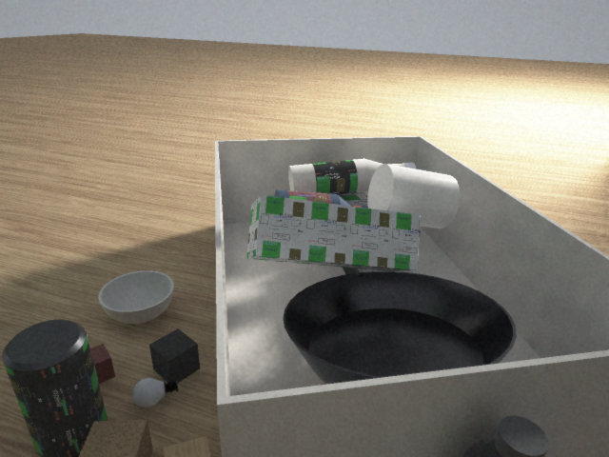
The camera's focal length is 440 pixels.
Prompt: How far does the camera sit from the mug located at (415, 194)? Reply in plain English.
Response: The range from the camera to the mug located at (415, 194) is 22.2 in.

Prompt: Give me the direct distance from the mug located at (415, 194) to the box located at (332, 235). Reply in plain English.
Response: The real-world distance between the mug located at (415, 194) and the box located at (332, 235) is approximately 5.4 in.

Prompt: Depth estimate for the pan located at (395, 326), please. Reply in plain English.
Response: Measured from the camera, the pan located at (395, 326) is 20.9 in away.

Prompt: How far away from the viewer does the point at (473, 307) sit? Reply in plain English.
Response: The point at (473, 307) sits 20.3 in from the camera.

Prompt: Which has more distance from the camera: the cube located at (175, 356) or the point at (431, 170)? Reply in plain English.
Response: Of the point at (431, 170) and the cube located at (175, 356), the more remote from the camera is the point at (431, 170).

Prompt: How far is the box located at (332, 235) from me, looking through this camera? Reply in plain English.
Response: Measured from the camera, the box located at (332, 235) is 19.7 in away.

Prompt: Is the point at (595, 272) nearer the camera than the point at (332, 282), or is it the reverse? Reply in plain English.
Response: Of the point at (595, 272) and the point at (332, 282), the lower depth value goes to the point at (595, 272).

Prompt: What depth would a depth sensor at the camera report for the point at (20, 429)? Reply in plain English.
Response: Measured from the camera, the point at (20, 429) is 17.6 in away.

